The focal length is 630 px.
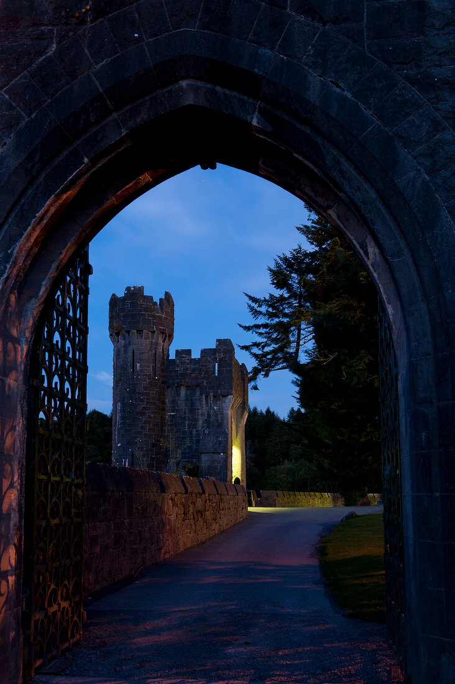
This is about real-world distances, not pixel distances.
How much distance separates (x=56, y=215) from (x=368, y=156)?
2.00 metres

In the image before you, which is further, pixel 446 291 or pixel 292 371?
pixel 292 371

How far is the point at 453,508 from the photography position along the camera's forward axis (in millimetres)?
3105

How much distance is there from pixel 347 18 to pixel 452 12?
0.59 metres

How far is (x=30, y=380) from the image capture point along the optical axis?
4.25 meters

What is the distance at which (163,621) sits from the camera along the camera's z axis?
5633mm

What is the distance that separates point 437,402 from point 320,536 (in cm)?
1041

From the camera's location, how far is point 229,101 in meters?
3.86

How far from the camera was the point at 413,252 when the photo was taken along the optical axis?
3.41 m

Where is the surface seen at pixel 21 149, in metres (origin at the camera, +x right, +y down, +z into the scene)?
(-1.27, -1.18, 3.85)

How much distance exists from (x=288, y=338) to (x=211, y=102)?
2377 cm

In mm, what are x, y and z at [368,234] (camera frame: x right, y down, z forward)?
(858, -654, 3812)

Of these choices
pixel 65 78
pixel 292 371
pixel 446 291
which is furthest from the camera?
pixel 292 371

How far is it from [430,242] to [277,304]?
89.4 feet

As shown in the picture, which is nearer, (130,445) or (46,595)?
(46,595)

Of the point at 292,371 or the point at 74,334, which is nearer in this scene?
the point at 74,334

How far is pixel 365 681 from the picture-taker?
3.90 metres

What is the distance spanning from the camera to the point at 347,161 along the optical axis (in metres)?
3.62

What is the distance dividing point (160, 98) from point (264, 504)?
82.0ft

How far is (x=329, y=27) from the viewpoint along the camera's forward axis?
3697 millimetres

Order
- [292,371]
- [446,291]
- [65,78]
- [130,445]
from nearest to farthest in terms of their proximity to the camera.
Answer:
1. [446,291]
2. [65,78]
3. [292,371]
4. [130,445]

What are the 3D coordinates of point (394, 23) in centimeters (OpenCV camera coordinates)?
(97, -186, 364)

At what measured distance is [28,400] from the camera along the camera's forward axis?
423 centimetres
